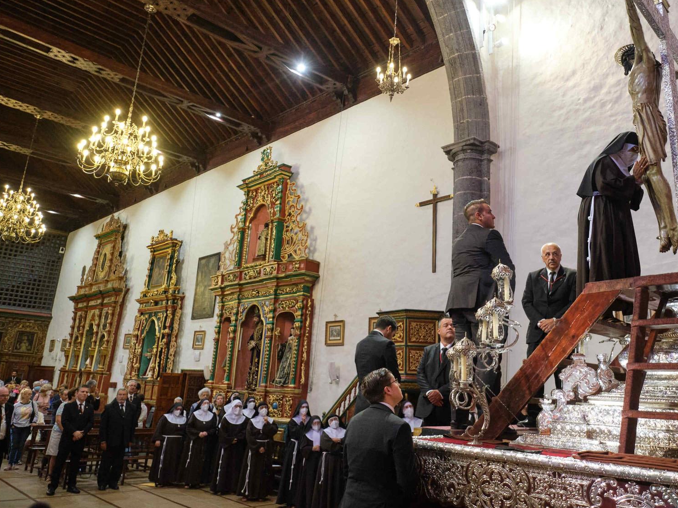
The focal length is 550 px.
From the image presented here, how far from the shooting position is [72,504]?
675 centimetres

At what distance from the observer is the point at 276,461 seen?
29.0ft

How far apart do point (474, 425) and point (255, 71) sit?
11.2 meters

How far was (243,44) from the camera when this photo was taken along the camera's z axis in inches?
397

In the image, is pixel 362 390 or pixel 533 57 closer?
pixel 362 390

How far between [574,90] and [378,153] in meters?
3.92

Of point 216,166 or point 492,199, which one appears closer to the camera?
point 492,199

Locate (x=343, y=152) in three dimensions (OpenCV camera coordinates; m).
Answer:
(0.10, -2.03, 10.94)

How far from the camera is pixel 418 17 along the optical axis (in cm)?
960

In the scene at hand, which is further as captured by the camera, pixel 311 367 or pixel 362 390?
pixel 311 367

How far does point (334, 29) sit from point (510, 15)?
379cm

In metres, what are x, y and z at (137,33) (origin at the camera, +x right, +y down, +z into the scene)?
(-4.77, -5.23, 13.10)

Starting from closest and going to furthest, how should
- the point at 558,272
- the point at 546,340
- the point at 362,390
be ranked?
1. the point at 546,340
2. the point at 362,390
3. the point at 558,272

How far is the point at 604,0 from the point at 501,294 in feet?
19.6

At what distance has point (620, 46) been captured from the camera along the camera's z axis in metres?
6.69

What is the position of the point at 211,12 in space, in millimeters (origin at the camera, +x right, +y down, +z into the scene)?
(-2150, -4084, 9290)

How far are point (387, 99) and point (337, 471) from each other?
6640 millimetres

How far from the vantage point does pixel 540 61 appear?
295 inches

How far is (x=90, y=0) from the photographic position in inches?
467

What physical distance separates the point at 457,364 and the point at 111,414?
22.9 feet

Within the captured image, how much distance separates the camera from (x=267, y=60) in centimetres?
1048

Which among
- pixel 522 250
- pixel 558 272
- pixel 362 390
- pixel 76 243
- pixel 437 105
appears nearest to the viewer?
pixel 362 390

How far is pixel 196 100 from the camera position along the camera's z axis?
39.4 feet
